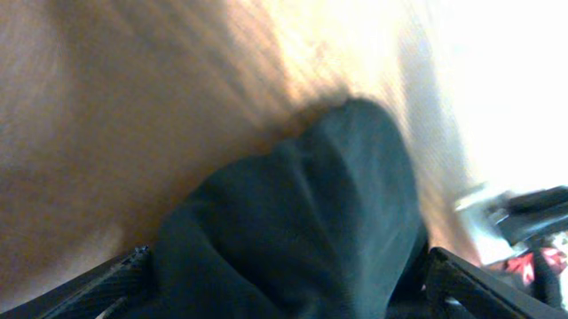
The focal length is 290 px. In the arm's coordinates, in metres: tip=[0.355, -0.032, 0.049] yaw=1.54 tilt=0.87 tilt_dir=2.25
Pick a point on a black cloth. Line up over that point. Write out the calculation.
Black cloth: pixel (311, 231)
Spot straight below the gripper: (253, 251)
Error right in the image ~ 0.022 m
Error up in the image ~ 0.007 m
Image right, in the arm's axes = (cos(yaw), sin(yaw)) = (cos(1.54), sin(1.54)) = (0.031, 1.000)
Image up, in the arm's axes = (-sin(yaw), cos(yaw)) = (-1.000, 0.031)
Move = error right * image right + error up * image up = 0.022 * (0.031, 1.000) + 0.007 * (-1.000, 0.031) = (-0.006, 0.022) m
Target = tip + move = (0.355, -0.032) + (-0.006, 0.022) = (0.349, -0.010) m
Distance to move = sqrt((-0.006)**2 + 0.022**2) = 0.023 m
Lined up before the move (within 0.02 m)? 0.023 >= 0.02, so no
